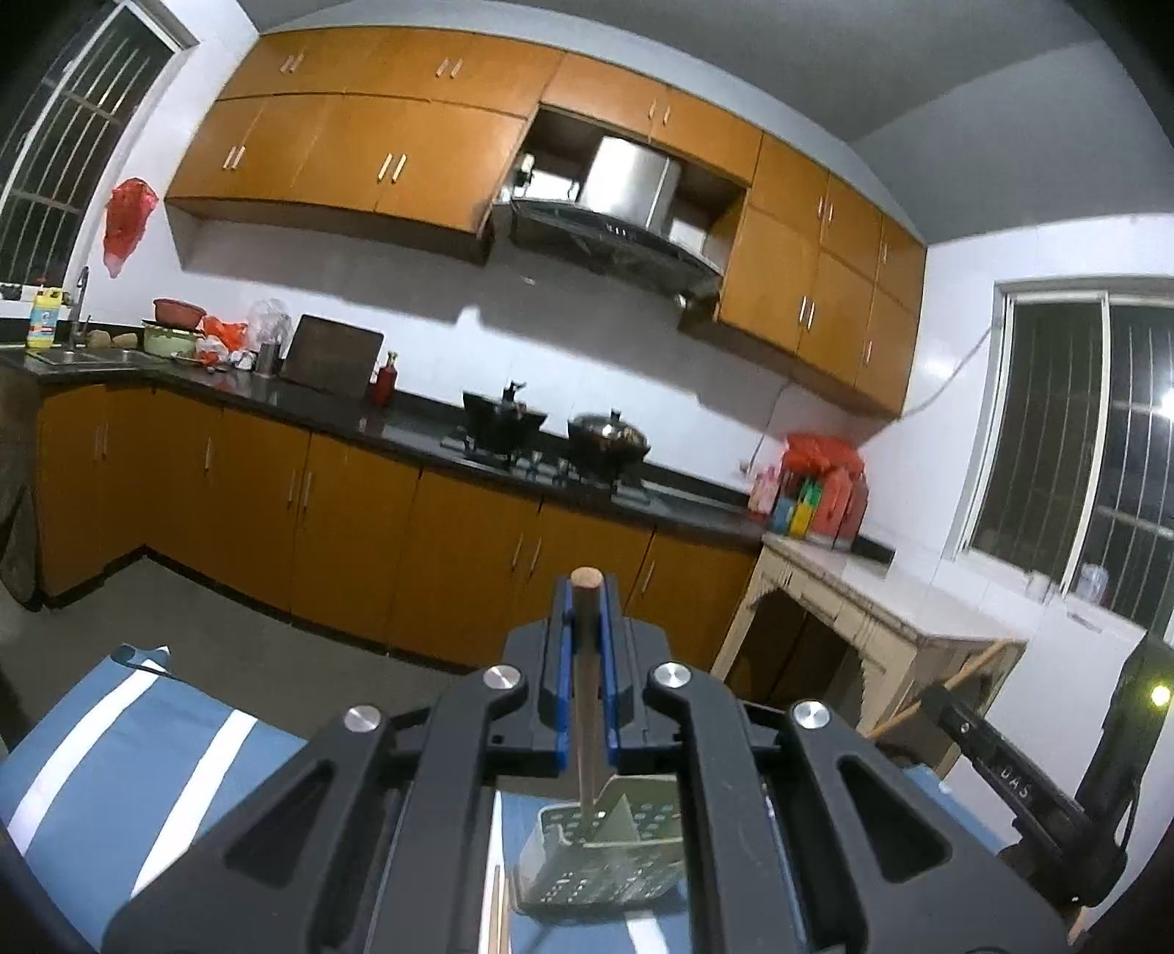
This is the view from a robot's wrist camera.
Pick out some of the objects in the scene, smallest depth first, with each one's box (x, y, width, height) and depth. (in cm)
stainless steel range hood: [510, 136, 211, 164], 135.9 cm
red plastic bag: [200, 316, 49, 36], 148.7 cm
gas stove: [440, 428, 212, 77], 151.5 cm
black cutting board: [280, 314, 103, 84], 164.0 cm
red bottle: [371, 351, 27, 56], 169.3 cm
red bottle: [806, 467, 47, 81], 181.1 cm
red bottle: [834, 474, 35, 76], 187.1 cm
red plastic bag: [784, 433, 80, 45], 195.9 cm
yellow detergent bottle: [787, 478, 34, 61], 202.3 cm

